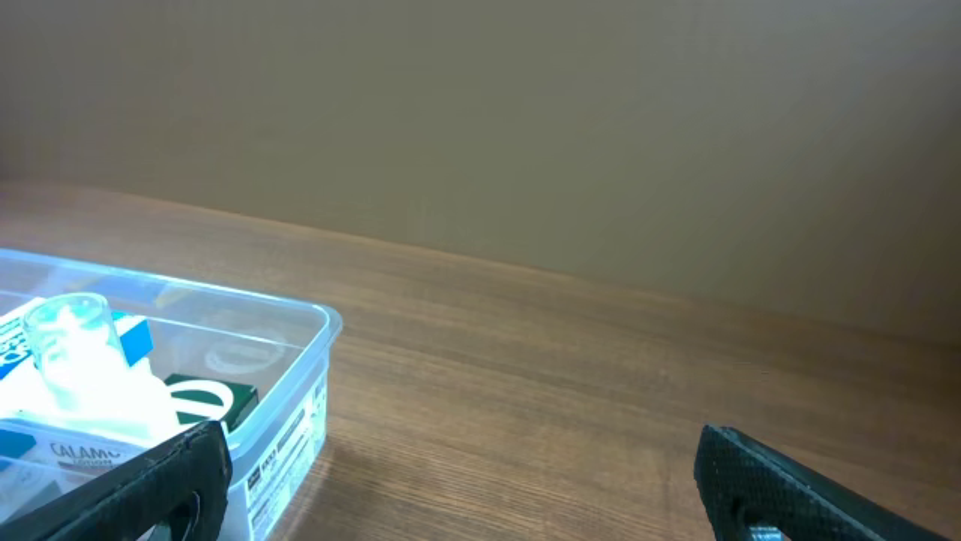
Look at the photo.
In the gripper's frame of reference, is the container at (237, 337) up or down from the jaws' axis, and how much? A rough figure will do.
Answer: Down 110 mm
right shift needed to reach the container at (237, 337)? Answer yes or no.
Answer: No
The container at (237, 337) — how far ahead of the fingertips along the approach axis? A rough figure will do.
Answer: 211 mm
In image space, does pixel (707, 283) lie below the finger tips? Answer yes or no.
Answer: No
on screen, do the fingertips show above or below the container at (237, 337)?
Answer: Below
